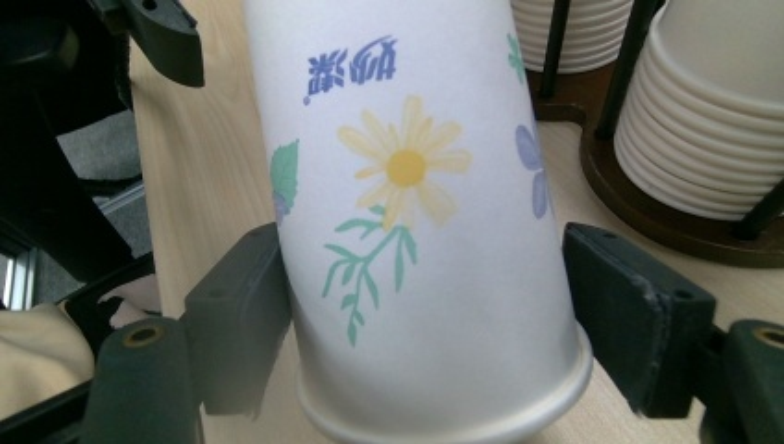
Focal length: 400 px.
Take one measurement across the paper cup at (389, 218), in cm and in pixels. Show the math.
Physical size ≈ 4.3 cm
Edges: (280, 234), (547, 196)
Size in the image = √((547 - 280)² + (234 - 196)²) = 270 px
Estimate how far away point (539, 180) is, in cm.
6.1
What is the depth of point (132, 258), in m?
0.46
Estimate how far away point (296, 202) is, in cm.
6.1
